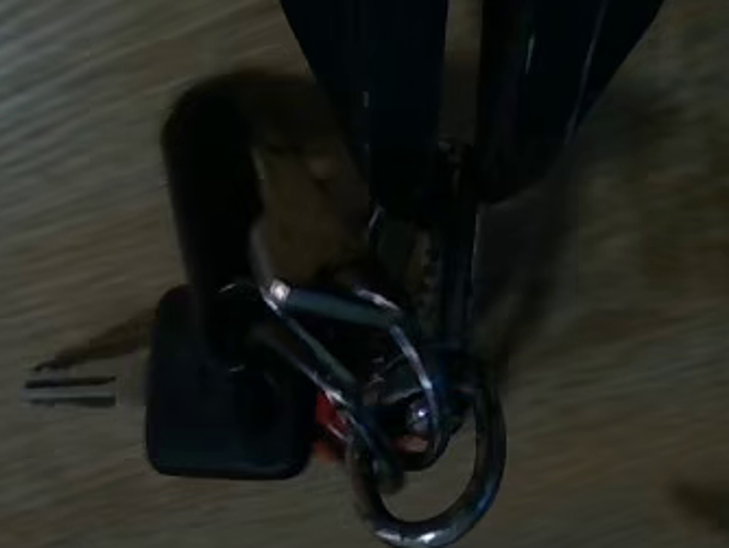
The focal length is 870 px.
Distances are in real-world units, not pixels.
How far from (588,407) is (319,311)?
3.30 inches

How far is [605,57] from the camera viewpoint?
0.253ft

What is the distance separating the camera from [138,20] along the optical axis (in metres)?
0.13

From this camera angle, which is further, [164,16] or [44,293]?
[44,293]

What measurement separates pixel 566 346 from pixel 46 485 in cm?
10.9

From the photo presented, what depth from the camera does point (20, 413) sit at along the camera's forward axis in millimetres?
169

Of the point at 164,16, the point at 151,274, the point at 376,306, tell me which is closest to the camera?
the point at 376,306

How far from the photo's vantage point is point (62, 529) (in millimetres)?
182

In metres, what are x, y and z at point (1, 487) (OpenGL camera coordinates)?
(-0.075, -0.044, -0.177)

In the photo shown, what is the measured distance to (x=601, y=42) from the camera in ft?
0.25

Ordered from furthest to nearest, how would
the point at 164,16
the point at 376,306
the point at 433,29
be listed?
the point at 164,16 > the point at 376,306 > the point at 433,29

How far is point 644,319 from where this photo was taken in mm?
162

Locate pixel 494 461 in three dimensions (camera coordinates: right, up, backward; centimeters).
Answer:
(1.9, -2.7, -12.3)

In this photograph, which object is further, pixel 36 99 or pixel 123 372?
pixel 123 372

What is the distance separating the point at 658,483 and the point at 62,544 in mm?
128

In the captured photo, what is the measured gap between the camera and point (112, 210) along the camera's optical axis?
0.15 meters

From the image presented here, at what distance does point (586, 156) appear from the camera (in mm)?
147

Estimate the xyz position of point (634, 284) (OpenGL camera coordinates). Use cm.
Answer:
(5.0, -0.2, -15.9)

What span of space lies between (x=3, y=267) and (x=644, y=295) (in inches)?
4.60

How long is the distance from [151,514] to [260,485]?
2.5 cm

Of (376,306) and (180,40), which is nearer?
(376,306)

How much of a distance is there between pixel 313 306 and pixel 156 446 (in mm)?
47

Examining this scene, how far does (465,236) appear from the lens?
0.11 meters
